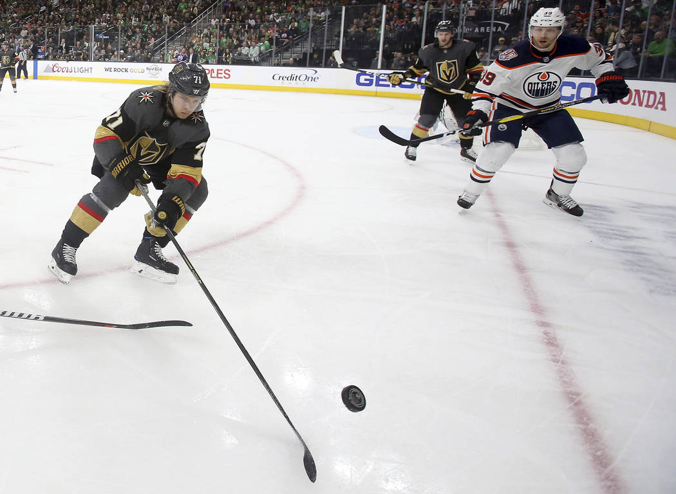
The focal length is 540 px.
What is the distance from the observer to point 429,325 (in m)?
1.77

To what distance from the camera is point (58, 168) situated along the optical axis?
3688 mm

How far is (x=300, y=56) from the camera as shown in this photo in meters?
12.1

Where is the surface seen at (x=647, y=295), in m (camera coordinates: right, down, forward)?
(1.20, 0.19, 2.08)

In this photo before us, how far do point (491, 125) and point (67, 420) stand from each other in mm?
2595

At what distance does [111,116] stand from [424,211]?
1782 millimetres

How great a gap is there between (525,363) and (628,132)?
6201mm

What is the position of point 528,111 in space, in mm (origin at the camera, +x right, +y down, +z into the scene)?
(1077, -767, 3037)

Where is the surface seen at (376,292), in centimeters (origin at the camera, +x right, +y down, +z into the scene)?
(14, 17, 199)

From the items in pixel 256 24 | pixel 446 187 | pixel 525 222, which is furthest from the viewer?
pixel 256 24

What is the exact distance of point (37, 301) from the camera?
1771mm

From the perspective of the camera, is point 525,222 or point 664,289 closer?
point 664,289

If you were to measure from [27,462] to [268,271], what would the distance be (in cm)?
116

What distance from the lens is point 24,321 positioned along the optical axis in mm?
1611

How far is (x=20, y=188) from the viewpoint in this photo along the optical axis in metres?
3.13

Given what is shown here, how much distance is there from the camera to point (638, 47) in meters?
7.05

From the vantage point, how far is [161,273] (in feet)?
6.46

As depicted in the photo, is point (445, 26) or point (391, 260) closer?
point (391, 260)

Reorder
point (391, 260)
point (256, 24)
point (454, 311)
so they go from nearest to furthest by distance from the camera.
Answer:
point (454, 311)
point (391, 260)
point (256, 24)

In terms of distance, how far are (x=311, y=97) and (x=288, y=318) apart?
9328 millimetres

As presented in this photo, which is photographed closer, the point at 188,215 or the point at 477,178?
the point at 188,215

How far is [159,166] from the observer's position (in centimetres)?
206

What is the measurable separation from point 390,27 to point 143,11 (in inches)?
410
